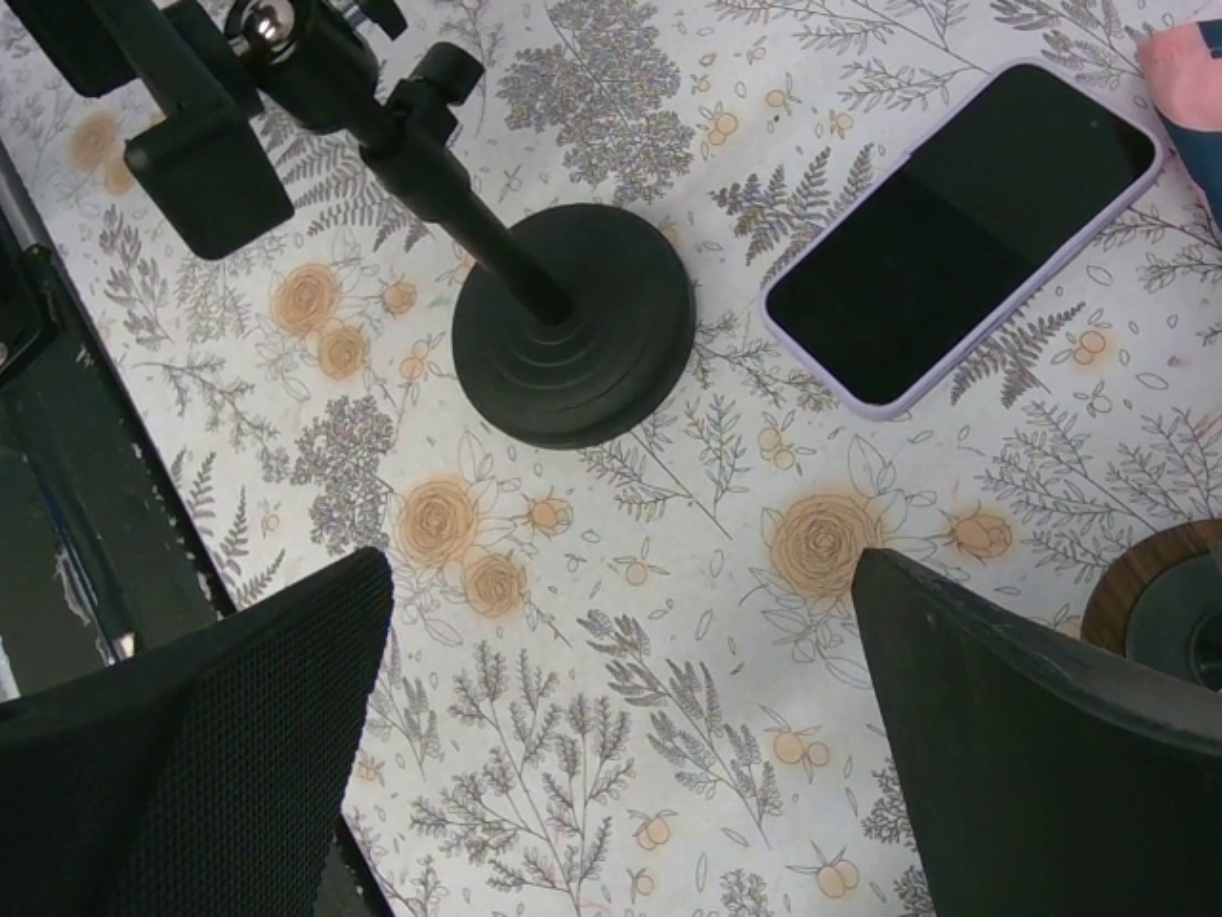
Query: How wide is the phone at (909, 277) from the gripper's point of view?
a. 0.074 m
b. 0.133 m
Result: a.
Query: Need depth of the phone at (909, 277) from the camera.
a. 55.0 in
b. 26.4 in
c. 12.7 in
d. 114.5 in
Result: c.
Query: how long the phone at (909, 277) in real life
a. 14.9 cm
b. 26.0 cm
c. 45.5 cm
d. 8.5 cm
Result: a.
